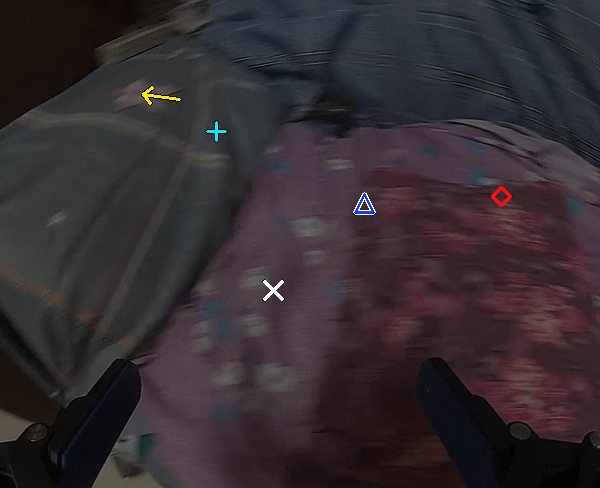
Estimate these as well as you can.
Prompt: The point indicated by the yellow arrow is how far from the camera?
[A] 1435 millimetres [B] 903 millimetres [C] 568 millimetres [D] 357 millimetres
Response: D

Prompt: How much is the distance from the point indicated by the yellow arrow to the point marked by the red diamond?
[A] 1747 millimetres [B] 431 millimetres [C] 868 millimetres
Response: B

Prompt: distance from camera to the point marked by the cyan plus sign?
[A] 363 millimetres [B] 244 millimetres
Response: A

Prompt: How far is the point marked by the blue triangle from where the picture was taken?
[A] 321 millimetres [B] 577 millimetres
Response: A

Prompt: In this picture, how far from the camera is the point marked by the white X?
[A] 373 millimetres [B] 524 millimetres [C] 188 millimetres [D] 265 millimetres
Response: D

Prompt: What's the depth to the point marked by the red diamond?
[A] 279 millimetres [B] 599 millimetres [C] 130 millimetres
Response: A

